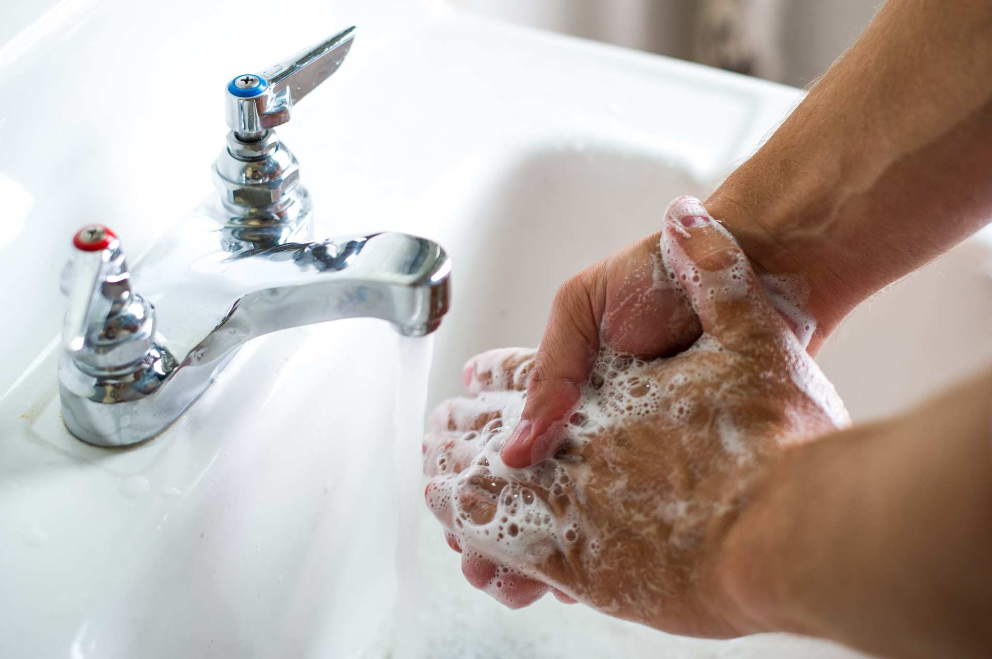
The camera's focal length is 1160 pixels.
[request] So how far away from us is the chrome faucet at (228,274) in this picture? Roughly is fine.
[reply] 45 cm
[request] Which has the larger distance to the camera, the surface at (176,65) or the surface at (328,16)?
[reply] the surface at (328,16)
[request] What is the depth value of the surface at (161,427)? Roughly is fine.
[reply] 46 cm
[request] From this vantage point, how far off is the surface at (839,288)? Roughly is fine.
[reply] 53 cm
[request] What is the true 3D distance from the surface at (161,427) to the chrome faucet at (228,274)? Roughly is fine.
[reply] 7 cm
